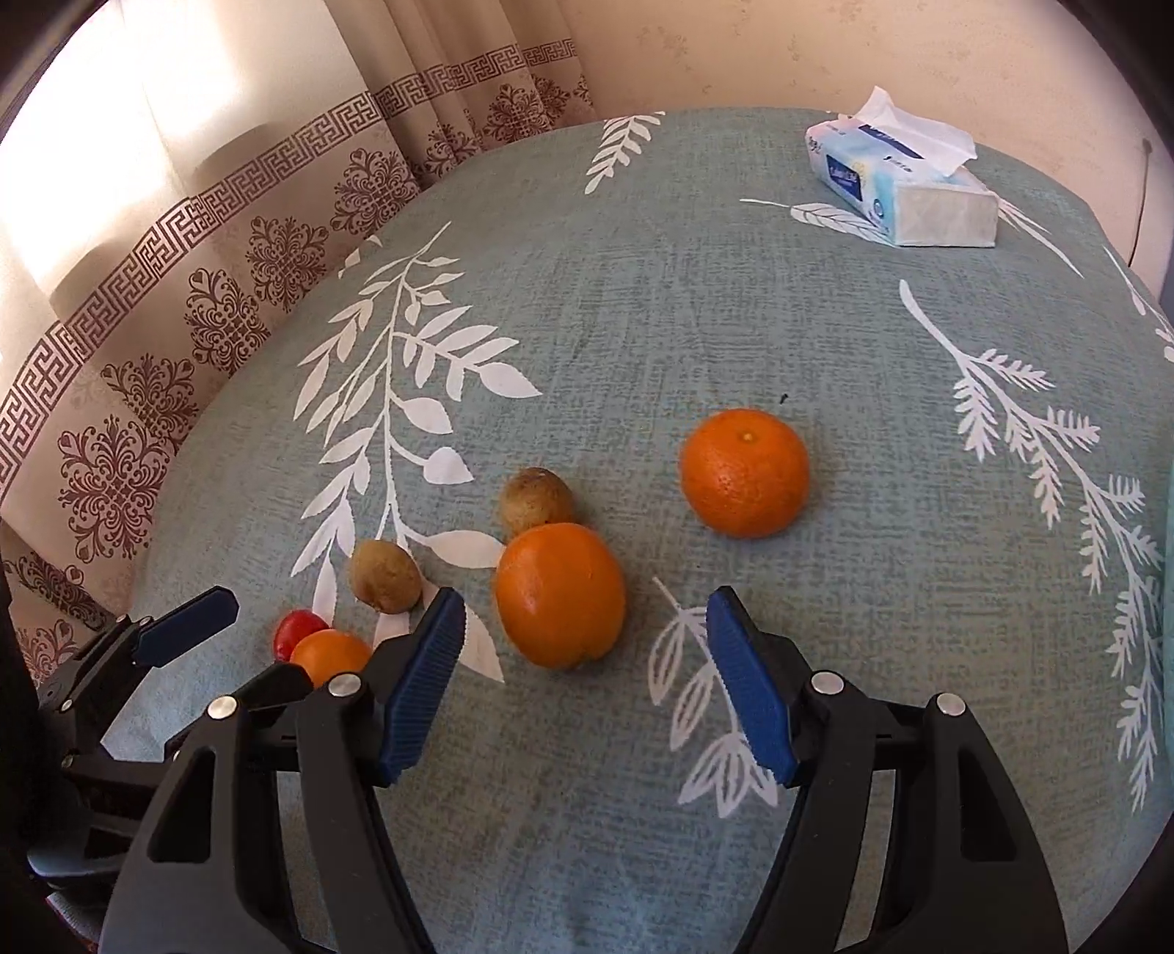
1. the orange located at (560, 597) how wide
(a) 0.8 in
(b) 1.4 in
b
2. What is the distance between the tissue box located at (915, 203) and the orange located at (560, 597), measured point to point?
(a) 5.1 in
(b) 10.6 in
b
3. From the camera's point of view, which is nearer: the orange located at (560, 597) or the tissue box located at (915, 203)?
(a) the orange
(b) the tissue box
a
